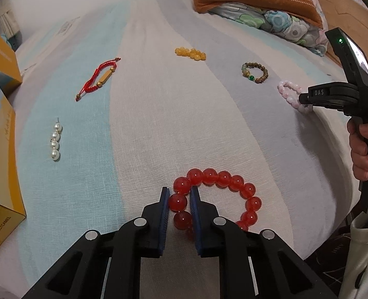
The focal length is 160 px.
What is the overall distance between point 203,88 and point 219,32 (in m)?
0.337

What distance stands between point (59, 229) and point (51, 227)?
11mm

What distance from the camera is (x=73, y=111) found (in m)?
0.163

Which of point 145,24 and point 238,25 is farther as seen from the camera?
point 238,25

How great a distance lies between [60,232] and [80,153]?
0.083 m

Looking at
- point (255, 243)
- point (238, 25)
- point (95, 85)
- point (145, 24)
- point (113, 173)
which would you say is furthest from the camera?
point (238, 25)

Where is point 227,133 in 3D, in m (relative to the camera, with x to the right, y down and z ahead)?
(0.046, -0.017, 0.164)

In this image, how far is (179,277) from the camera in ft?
0.305

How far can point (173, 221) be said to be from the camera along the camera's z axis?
0.112 m

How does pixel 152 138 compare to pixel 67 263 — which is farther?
pixel 152 138

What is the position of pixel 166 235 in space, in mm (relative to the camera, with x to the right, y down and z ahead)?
(-13, 66, 110)

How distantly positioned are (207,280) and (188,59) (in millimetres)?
298

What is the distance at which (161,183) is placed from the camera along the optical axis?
13.2 cm

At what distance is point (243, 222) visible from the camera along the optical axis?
11.3cm

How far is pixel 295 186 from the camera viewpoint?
5.46 inches

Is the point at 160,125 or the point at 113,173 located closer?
the point at 113,173

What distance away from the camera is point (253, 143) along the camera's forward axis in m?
0.160

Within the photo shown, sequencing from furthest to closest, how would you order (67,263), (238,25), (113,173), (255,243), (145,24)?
1. (238,25)
2. (145,24)
3. (113,173)
4. (255,243)
5. (67,263)

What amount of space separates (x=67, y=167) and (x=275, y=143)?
0.753 ft

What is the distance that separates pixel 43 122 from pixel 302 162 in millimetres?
341

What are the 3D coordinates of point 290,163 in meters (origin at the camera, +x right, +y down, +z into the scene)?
(0.122, 0.015, 0.152)

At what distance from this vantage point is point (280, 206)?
0.127m

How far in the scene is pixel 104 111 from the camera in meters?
0.166
